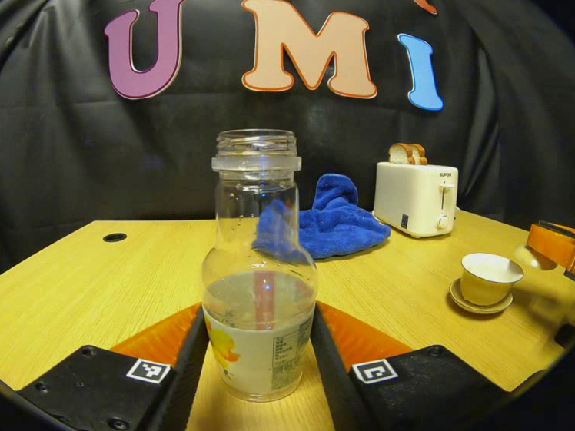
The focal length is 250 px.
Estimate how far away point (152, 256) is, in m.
0.372
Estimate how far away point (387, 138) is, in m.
0.560
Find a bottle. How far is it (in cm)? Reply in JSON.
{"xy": [259, 269], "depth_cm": 9.6}
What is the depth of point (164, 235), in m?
0.477
